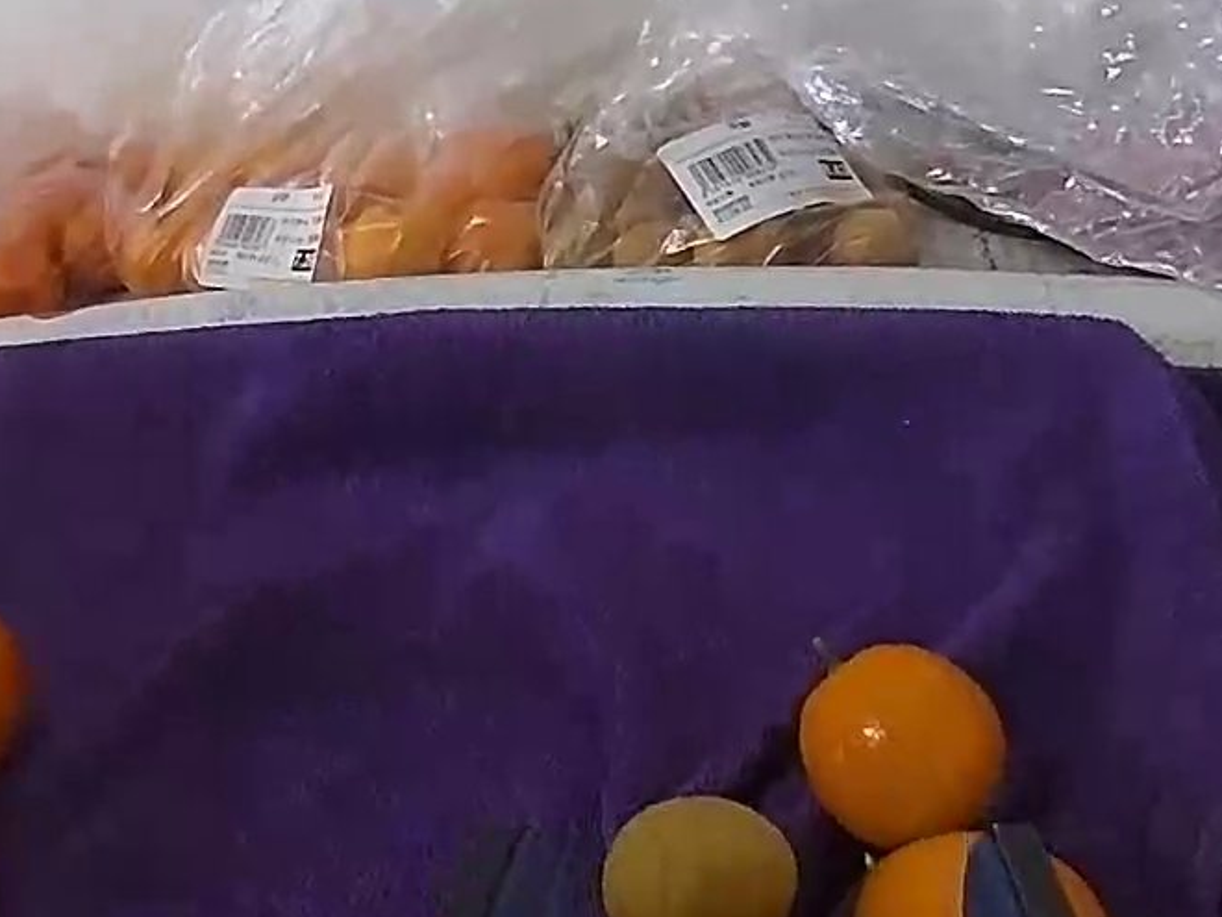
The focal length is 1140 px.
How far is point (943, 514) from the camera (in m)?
0.230
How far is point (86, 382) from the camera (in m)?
0.266
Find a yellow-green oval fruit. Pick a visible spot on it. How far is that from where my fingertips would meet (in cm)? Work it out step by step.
Where the fingertips would meet: at (762, 876), depth ≈ 12.9 cm
Yellow-green oval fruit: at (695, 877), depth ≈ 15.7 cm
Forward = object depth − fingertip depth = 15.7 − 12.9 = 2.8 cm
Right of the fingertips ≈ -0.9 cm
Down from the fingertips ≈ 0.8 cm
Straight-line distance = √(forward² + right² + down²) = √(2.8² + (-0.9)² + 0.8²) = 3.0 cm
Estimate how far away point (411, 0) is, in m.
0.340
